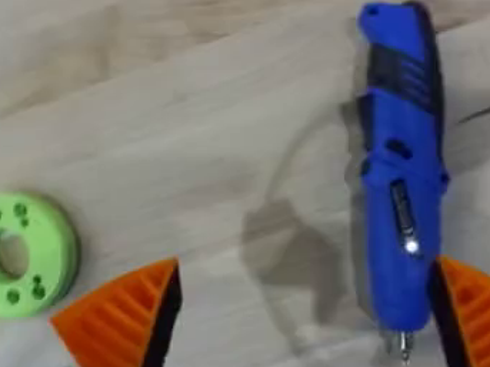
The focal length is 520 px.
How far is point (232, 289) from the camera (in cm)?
37.3
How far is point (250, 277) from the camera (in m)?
0.37
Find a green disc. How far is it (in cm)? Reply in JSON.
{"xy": [12, 254], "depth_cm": 38.0}
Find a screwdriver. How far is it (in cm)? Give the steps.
Pixel: (403, 167)
Edges: (361, 173), (446, 170)
Apparent size = √((446 − 361)² + (173 − 170)²) = 85 px
Actual size ≈ 5.1 cm
Distance from the camera = focal length × actual size / apparent size = 520 × 5.1 / 85 = 31.2 cm
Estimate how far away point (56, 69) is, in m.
0.37
